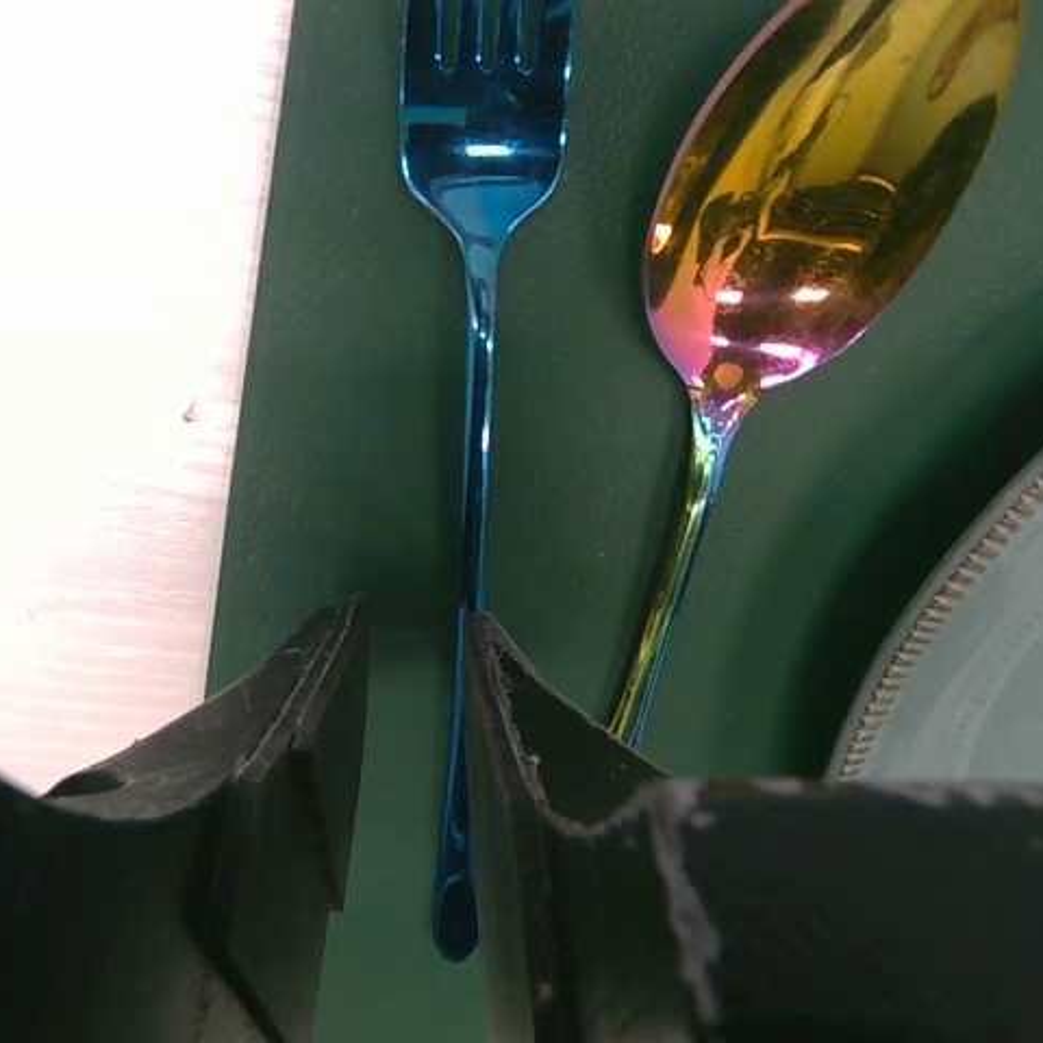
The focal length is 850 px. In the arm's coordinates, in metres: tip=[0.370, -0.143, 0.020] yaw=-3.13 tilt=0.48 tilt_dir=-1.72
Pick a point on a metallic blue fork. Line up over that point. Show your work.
Metallic blue fork: pixel (485, 103)
Going straight down, the gripper lands at: (412, 603)
Gap right in the image ≈ 0.011 m
Gap up in the image ≈ 0.082 m
Image right, in the arm's axes = (cos(yaw), sin(yaw)) = (cos(-3.13), sin(-3.13)) = (-1.000, -0.012)
Image up, in the arm's axes = (-sin(yaw), cos(yaw)) = (0.012, -1.000)
Move = gap right * image right + gap up * image up = 0.011 * (-1.000, -0.012) + 0.082 * (0.012, -1.000) = (-0.010, -0.082) m
Goal = tip + move = (0.370, -0.143) + (-0.010, -0.082) = (0.360, -0.225) m
Length of the move = sqrt((-0.010)^2 + (-0.082)^2) = 0.083 m
Lined up to begin with (within 0.02 m)? 0.083 >= 0.02, so no
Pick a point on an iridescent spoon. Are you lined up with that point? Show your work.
Iridescent spoon: pixel (828, 157)
Going straight down, the gripper lands at: (412, 603)
Gap right in the image ≈ 0.050 m
Gap up in the image ≈ 0.075 m
Image right, in the arm's axes = (cos(yaw), sin(yaw)) = (cos(-3.13), sin(-3.13)) = (-1.000, -0.012)
Image up, in the arm's axes = (-sin(yaw), cos(yaw)) = (0.012, -1.000)
Move = gap right * image right + gap up * image up = 0.050 * (-1.000, -0.012) + 0.075 * (0.012, -1.000) = (-0.049, -0.076) m
Goal = tip + move = (0.370, -0.143) + (-0.049, -0.076) = (0.321, -0.219) m
Length of the move = sqrt((-0.049)^2 + (-0.076)^2) = 0.090 m
Lined up (within 0.02 m)? 0.090 >= 0.02, so no
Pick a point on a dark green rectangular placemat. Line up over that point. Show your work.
Dark green rectangular placemat: pixel (861, 468)
Going straight down, the gripper lands at: (412, 603)
Gap right in the image ≈ 0.079 m
Gap up in the image ≈ 0.024 m
Image right, in the arm's axes = (cos(yaw), sin(yaw)) = (cos(-3.13), sin(-3.13)) = (-1.000, -0.012)
Image up, in the arm's axes = (-sin(yaw), cos(yaw)) = (0.012, -1.000)
Move = gap right * image right + gap up * image up = 0.079 * (-1.000, -0.012) + 0.024 * (0.012, -1.000) = (-0.079, -0.025) m
Goal = tip + move = (0.370, -0.143) + (-0.079, -0.025) = (0.291, -0.168) m
Length of the move = sqrt((-0.079)^2 + (-0.025)^2) = 0.083 m
Lined up to begin with (within 0.02 m)? 0.083 >= 0.02, so no
